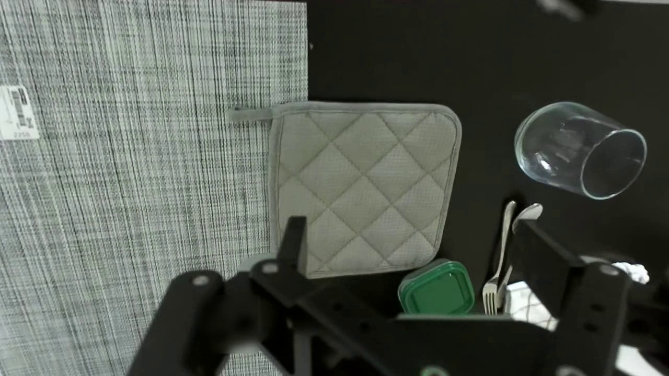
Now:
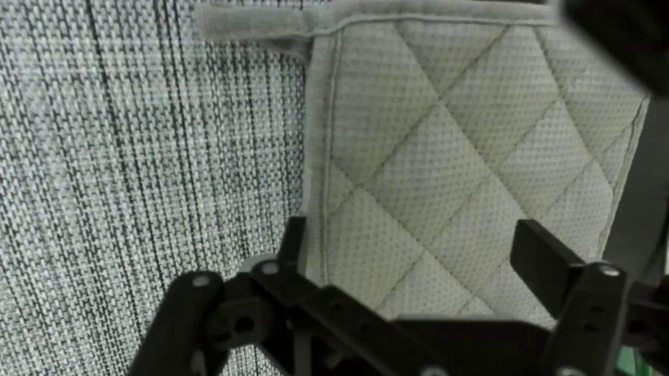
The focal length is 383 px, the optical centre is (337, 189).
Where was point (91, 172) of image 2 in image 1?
[190, 162]
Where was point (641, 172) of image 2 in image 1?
[470, 182]
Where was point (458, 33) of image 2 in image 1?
[336, 116]
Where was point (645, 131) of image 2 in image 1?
[467, 160]
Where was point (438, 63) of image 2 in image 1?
[327, 128]
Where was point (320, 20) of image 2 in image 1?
[274, 113]
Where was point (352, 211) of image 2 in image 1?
[289, 186]
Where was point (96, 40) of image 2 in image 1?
[196, 119]
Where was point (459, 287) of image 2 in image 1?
[347, 229]
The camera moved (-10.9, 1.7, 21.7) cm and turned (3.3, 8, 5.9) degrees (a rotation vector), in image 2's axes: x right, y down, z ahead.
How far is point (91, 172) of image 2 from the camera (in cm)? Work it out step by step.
Same point in image 1: (190, 162)
Lens distortion: small
With the camera's turn undone = (190, 162) rotated by (-3.3, -8, -5.9) degrees = (124, 202)
Shift in x = 124 - 91 = 33 px
Pixels from centre = 124 - 337 = -213 px
Depth = (focal length × move right - pixels from centre × move ahead) / shift = (383 × (-10.9) - (-213) × 21.7) / 33 = (-4174.7 - (-4622.1)) / 33 = 447.4 / 33 = 13.6 cm
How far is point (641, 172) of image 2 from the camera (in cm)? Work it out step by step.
Same point in image 1: (470, 182)
Lens distortion: small
With the camera's turn undone = (470, 182) rotated by (-3.3, -8, -5.9) degrees = (412, 193)
Shift in x = 412 - 641 = -229 px
Pixels from centre = 412 - 337 = 75 px
Depth = (focal length × move right - pixels from centre × move ahead) / shift = (383 × (-10.9) - 75 × 21.7) / (-229) = (-4174.7 - 1627.5) / (-229) = -5802.2 / (-229) = 25.3 cm
